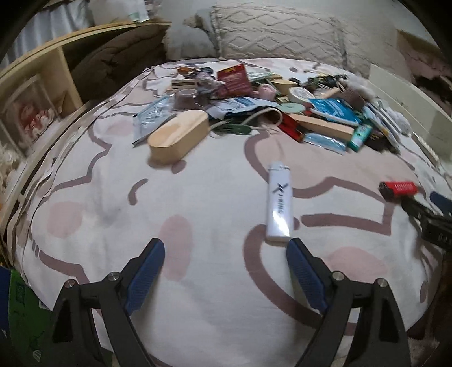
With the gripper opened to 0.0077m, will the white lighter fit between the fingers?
no
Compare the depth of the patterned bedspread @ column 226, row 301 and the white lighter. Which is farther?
the white lighter
